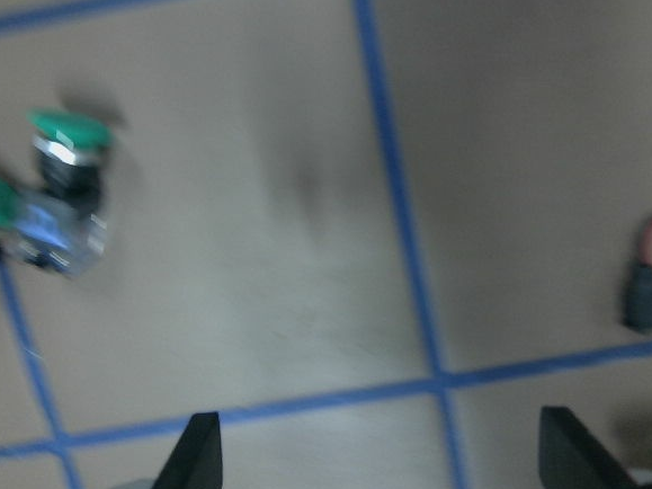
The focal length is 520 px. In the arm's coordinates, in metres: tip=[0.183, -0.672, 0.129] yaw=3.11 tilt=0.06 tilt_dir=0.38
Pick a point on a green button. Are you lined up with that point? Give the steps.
Green button: at (78, 131)
Spot straight below the gripper: (371, 295)
Gap right in the picture: about -0.161 m
Gap up in the picture: about 0.100 m
Picture right, in the arm's axes = (cos(yaw), sin(yaw)) = (cos(3.11), sin(3.11)) = (-1.000, 0.032)
Picture up, in the arm's axes = (-sin(yaw), cos(yaw)) = (-0.032, -1.000)
Move = gap right * picture right + gap up * picture up = -0.161 * (-1.000, 0.032) + 0.100 * (-0.032, -1.000) = (0.158, -0.105) m
New position = tip + move = (0.183, -0.672) + (0.158, -0.105) = (0.341, -0.777) m
Length of the move = sqrt(0.158^2 + (-0.105)^2) = 0.190 m
Lined up (within 0.02 m)? 0.190 >= 0.02, so no
